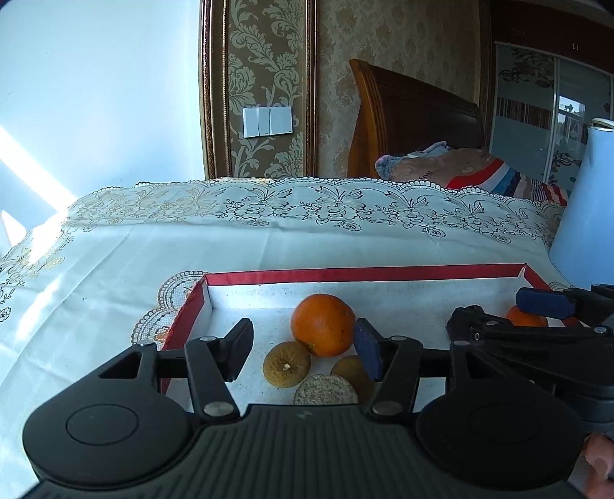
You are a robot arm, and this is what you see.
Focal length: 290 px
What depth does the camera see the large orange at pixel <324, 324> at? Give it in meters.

It's about 0.176 metres away.

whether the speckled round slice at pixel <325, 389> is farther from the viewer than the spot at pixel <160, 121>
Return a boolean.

false

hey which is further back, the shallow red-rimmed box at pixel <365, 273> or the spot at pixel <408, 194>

That's the spot at pixel <408, 194>.

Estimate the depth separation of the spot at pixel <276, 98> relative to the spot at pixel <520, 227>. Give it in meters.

It's 0.381 metres deeper.

